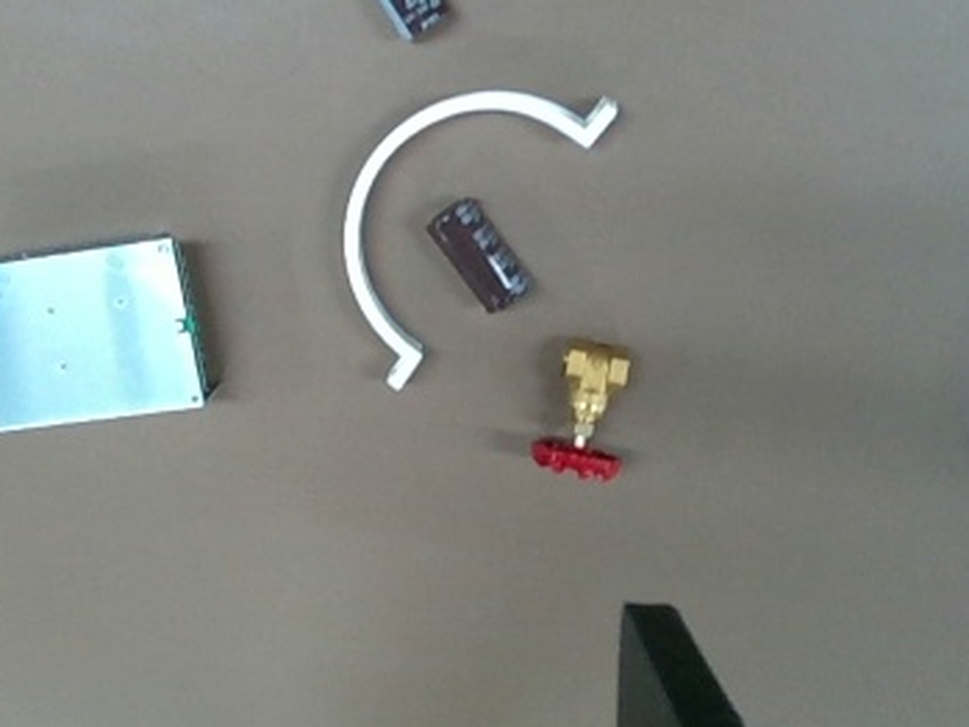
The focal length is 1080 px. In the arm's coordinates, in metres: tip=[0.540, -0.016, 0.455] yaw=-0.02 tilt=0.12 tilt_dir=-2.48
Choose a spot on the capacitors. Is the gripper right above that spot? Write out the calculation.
Capacitors: at (478, 253)
Where the gripper would land: (426, 234)
Gap right in the image ≈ 0.029 m
Gap up in the image ≈ -0.007 m
Image right, in the arm's axes = (cos(yaw), sin(yaw)) = (cos(-0.02), sin(-0.02)) = (1.000, -0.020)
Image up, in the arm's axes = (-sin(yaw), cos(yaw)) = (0.020, 1.000)
Move = gap right * image right + gap up * image up = 0.029 * (1.000, -0.020) + (-0.007) * (0.020, 1.000) = (0.029, -0.008) m
Target = tip + move = (0.540, -0.016) + (0.029, -0.008) = (0.569, -0.024) m
Length of the move = sqrt(0.029^2 + (-0.008)^2) = 0.030 m
Lined up (within 0.02 m)? 0.030 >= 0.02, so no
